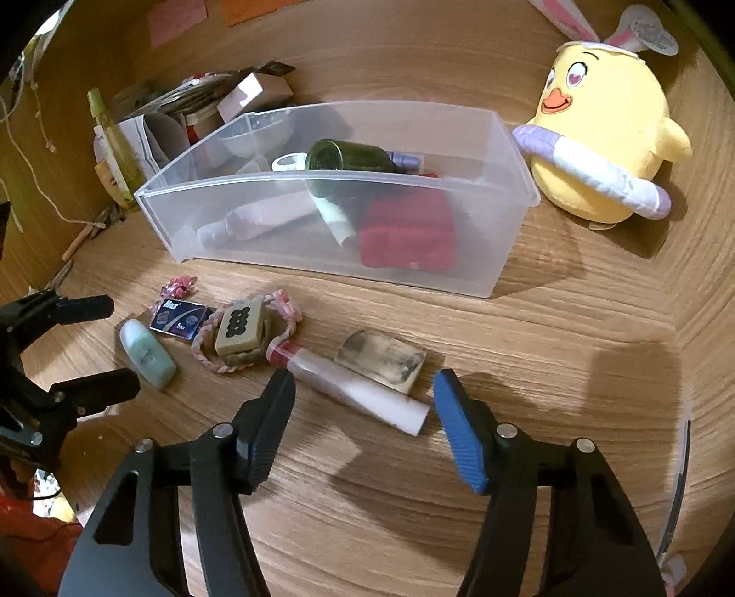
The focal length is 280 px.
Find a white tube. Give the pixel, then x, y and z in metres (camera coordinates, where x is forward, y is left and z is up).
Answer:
(356, 389), at (0.120, 0.002, -0.037)

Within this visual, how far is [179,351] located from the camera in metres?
0.156

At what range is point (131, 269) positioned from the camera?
22.3cm

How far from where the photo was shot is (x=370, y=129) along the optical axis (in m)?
0.230

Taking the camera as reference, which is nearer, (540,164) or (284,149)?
(540,164)

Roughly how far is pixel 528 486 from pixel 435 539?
67 millimetres

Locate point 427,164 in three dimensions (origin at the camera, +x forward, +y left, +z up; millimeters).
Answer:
(245, -63, 135)

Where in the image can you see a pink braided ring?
(286, 307)

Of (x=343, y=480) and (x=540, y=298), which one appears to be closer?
(x=343, y=480)

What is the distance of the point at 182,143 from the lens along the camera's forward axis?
0.269 metres

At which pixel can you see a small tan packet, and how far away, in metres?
[380, 362], 0.131 metres

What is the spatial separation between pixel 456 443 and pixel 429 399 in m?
0.047

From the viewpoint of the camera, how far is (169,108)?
215 mm

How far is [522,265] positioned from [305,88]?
34.2cm

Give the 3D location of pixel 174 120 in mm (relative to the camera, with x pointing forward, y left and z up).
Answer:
(241, 236, 233)

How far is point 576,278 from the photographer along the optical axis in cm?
16.1

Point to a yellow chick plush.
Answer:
(607, 138)

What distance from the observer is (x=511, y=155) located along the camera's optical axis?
129 mm

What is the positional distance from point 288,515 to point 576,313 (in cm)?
19.7

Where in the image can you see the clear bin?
(322, 267)

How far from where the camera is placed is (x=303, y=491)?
0.344 ft
